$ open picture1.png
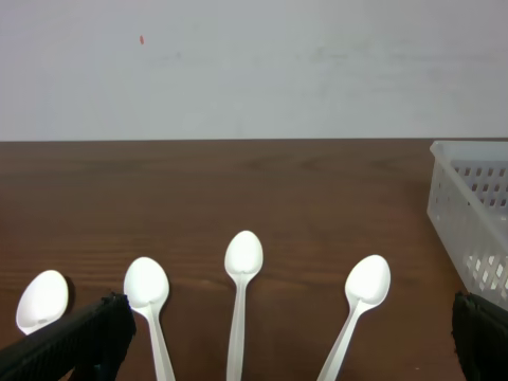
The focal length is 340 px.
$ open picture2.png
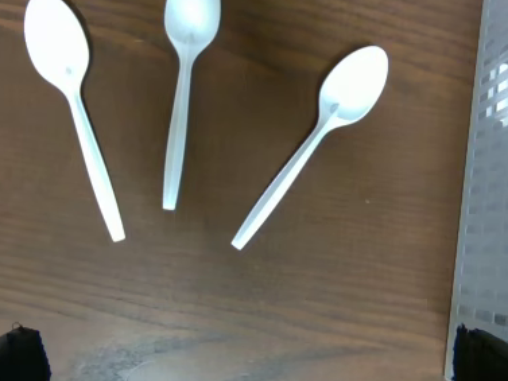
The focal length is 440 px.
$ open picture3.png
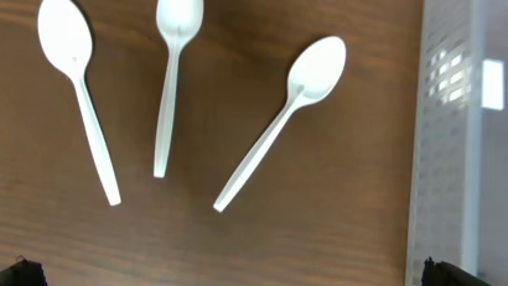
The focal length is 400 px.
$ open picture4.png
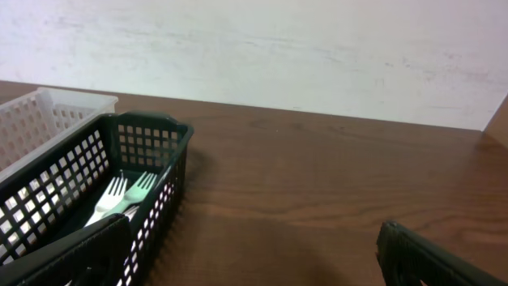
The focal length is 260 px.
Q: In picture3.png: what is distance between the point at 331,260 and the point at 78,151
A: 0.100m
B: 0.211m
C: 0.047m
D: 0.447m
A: B
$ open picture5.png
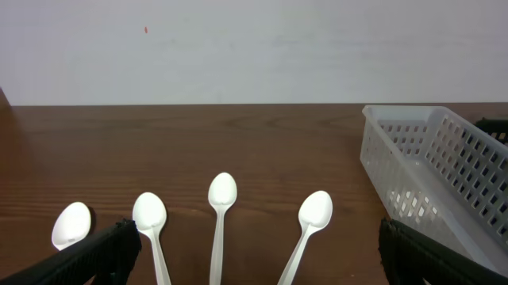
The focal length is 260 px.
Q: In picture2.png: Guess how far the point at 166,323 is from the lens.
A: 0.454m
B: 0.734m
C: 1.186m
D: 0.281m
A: D
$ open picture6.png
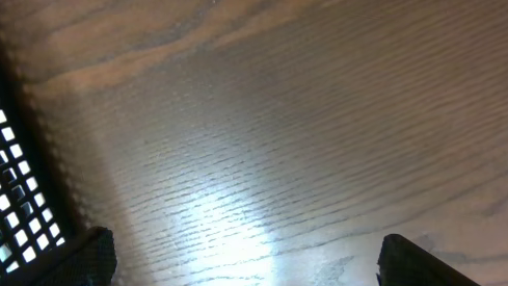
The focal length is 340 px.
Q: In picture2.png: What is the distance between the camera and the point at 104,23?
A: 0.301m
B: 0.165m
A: A
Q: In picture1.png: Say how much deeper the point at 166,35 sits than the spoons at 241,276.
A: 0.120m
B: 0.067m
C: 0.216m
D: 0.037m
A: C
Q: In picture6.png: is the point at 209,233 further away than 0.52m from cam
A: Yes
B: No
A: B
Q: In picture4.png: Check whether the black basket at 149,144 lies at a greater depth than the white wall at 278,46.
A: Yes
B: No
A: B
